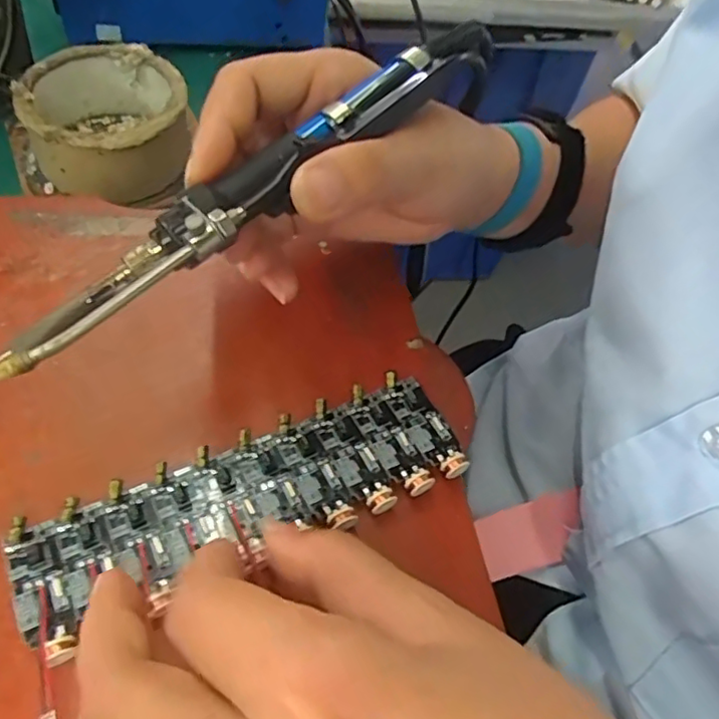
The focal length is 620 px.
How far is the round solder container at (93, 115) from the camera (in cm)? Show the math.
Opposite edges: (18, 124), (196, 124)
Real size ≈ 9.9 cm
Apparent size = 196 - 18 = 178 px
Depth = focal length · real size / apparent size = 620 · 9.9 / 178 = 34.5 cm
